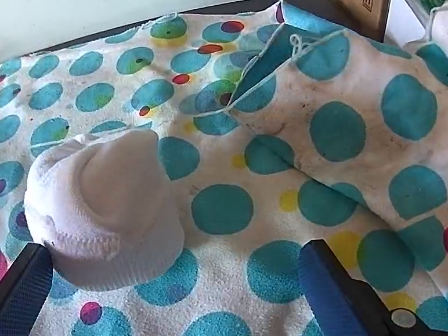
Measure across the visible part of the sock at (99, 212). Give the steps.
True size ≈ 5.0 cm
Opposite edges: (29, 228), (175, 195)
Apparent size = √((175 − 29)² + (228 − 195)²) = 150 px
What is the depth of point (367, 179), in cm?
11.8
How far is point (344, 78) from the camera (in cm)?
12.4
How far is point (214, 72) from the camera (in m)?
0.190
